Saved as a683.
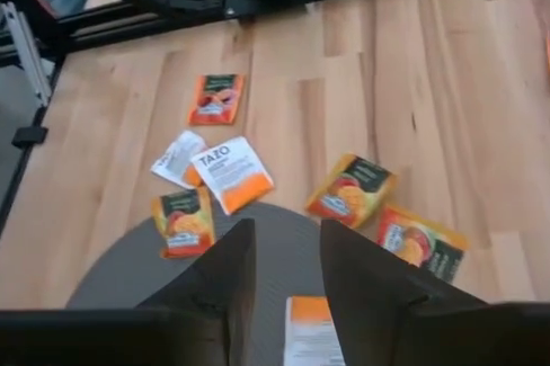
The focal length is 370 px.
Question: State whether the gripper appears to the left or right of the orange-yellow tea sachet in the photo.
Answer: right

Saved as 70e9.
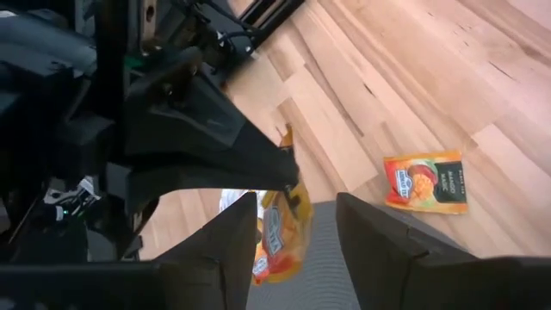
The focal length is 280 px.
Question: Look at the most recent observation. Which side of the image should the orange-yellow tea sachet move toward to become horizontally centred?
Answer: left

